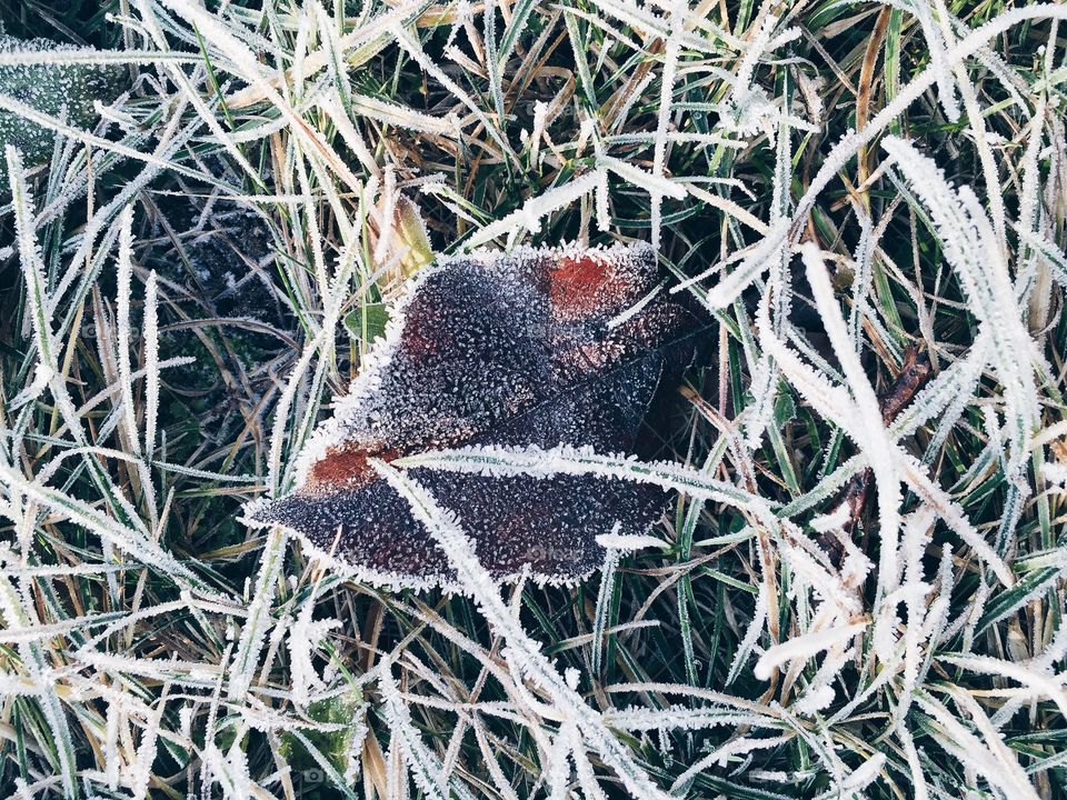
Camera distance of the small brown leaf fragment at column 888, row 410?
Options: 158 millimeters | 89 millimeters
158 millimeters

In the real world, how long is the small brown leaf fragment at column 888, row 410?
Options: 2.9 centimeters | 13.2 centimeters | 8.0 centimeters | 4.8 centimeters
2.9 centimeters

